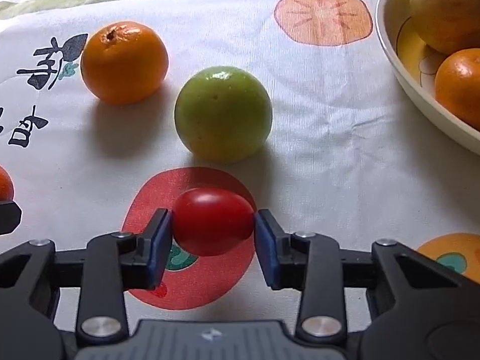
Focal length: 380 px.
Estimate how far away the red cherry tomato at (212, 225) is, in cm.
14.5
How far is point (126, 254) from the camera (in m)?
0.099
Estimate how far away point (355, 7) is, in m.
0.293
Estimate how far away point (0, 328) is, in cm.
5.0
